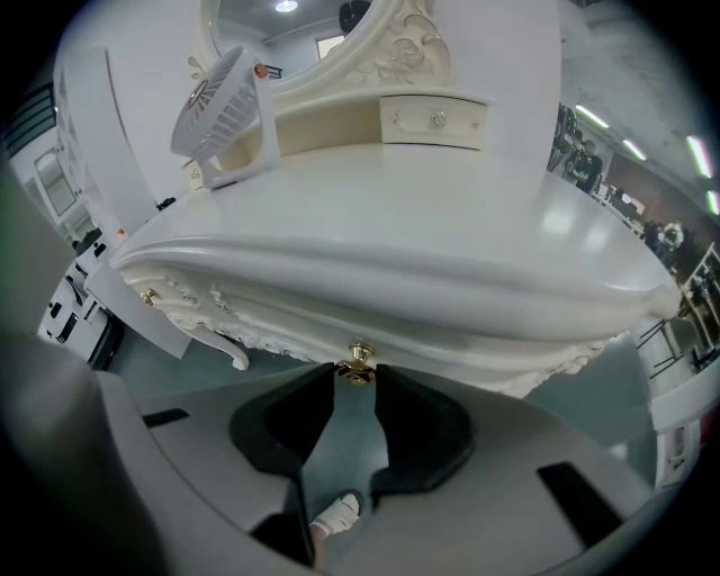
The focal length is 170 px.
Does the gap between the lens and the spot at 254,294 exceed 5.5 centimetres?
yes
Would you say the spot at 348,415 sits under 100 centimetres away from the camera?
yes
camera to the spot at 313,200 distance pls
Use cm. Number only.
6.9
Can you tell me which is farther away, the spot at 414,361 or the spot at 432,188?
spot at 414,361
